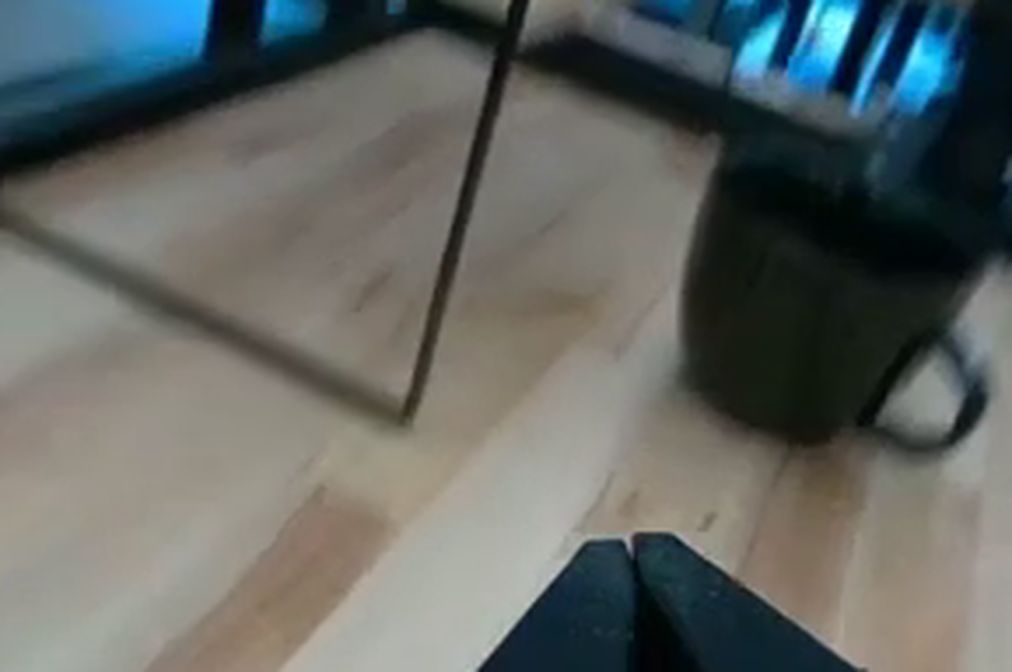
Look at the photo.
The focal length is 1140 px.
Any idea how wide the black mug is, in m? No need to be exact. 0.10
Find the real distance, not the image one, between the handle located at (x=915, y=442) and the black mug located at (x=831, y=271). [m] No need to be exact. 0.10
camera to the handle located at (x=915, y=442) distance pls
[m] No need to be exact. 0.46
Tell me how far into the scene the black mug sits, measured from the camera. [m] No need to be exact. 0.39
